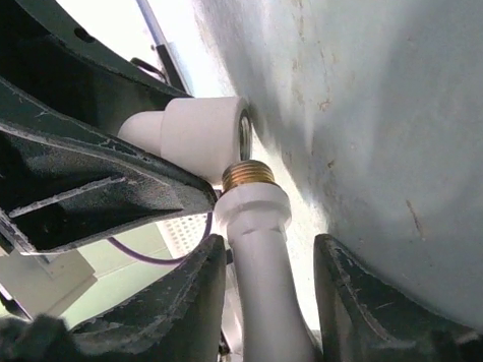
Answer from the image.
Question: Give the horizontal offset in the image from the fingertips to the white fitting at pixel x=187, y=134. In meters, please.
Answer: 0.030 m to the left.

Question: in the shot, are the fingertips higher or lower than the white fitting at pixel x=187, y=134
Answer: Lower.

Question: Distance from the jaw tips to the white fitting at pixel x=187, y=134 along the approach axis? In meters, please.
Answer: 0.038 m.

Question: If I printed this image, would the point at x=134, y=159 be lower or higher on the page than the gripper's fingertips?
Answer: Higher.

